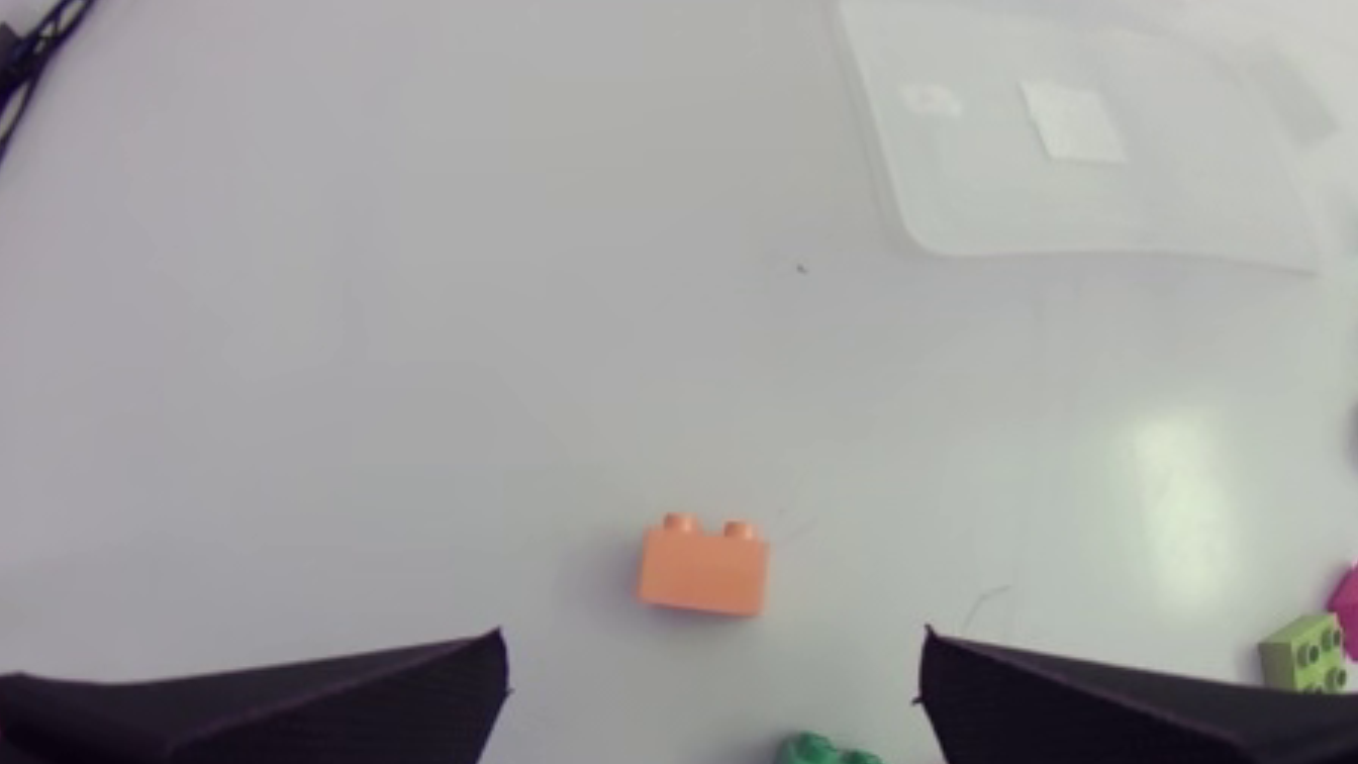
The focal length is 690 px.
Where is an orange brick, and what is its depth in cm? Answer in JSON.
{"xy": [707, 571], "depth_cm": 17.0}
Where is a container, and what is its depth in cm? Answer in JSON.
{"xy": [1104, 131], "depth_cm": 22.9}
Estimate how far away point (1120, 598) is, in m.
0.20
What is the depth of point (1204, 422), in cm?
20.6
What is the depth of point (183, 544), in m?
0.20
